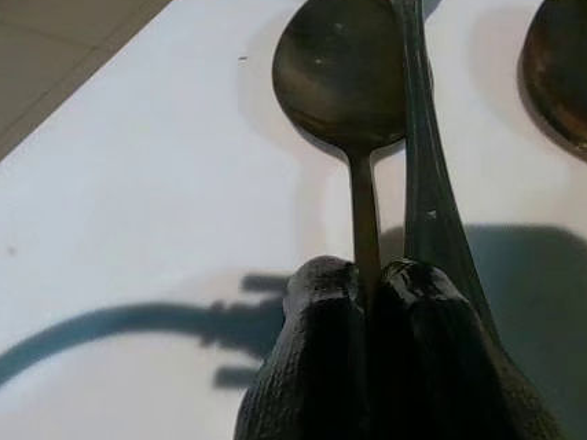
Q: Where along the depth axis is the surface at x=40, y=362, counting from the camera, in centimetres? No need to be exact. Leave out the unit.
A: 11
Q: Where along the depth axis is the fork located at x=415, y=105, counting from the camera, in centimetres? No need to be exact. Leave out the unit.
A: 14
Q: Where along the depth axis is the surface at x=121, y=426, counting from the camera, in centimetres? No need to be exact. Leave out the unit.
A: 10
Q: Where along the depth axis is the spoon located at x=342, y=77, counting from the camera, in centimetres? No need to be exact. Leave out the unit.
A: 15
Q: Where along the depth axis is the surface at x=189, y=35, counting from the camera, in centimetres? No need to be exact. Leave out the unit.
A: 17
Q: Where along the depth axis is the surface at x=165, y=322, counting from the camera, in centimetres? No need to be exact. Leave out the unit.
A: 11
